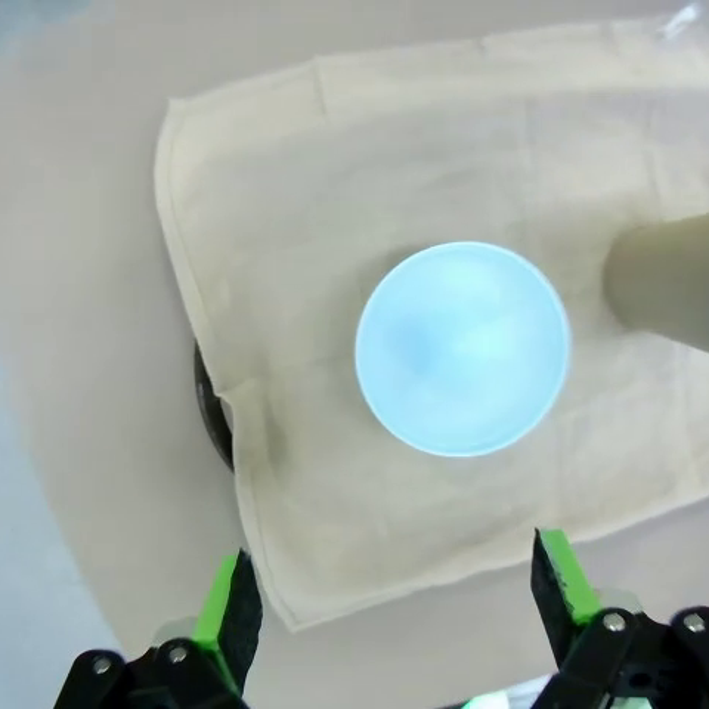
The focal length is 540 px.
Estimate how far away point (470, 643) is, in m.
0.378
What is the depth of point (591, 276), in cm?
32.3
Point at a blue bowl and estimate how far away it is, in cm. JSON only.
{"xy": [461, 338], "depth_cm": 30.7}
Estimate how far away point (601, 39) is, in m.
0.300
